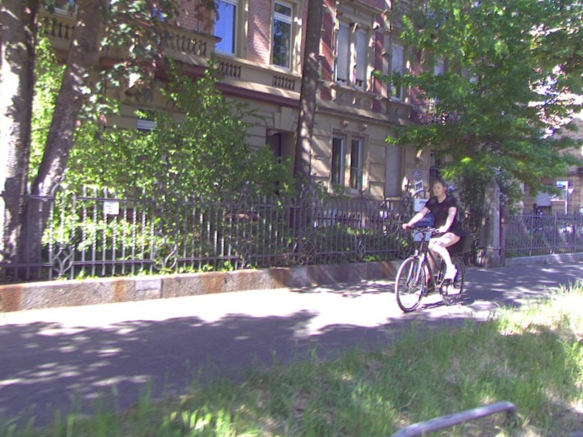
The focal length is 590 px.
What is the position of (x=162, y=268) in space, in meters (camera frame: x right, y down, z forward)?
(-1.72, 0.65, 7.63)

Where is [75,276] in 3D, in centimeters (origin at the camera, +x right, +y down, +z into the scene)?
(-254, 66, 662)

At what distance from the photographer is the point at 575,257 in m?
18.4

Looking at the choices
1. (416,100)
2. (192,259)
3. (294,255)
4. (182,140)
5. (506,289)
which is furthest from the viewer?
(416,100)

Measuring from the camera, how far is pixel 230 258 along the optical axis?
8517 mm

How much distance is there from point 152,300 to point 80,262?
997 millimetres

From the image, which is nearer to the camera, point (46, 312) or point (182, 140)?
point (46, 312)

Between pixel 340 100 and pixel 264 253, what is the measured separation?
11531mm

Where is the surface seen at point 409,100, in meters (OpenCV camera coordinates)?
(4.22, -4.19, 22.66)

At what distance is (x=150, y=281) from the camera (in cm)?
733

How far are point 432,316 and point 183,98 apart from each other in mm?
6154

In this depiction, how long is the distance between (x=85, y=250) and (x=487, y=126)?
44.9 ft

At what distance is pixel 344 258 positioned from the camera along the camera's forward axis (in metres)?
10.6

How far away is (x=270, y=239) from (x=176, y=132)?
3.40 m

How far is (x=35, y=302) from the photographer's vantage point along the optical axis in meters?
6.14

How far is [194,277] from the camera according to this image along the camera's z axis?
25.8 feet

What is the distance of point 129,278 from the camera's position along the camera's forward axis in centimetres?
707

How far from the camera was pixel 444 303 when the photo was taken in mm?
8718

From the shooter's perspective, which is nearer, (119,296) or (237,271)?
(119,296)

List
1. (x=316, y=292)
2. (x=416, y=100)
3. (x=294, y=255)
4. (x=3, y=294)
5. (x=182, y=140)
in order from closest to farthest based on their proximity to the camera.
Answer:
(x=3, y=294)
(x=316, y=292)
(x=294, y=255)
(x=182, y=140)
(x=416, y=100)

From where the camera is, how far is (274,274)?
29.6 ft

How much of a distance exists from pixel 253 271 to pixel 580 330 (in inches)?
161

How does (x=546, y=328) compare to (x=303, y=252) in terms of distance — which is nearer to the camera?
(x=546, y=328)
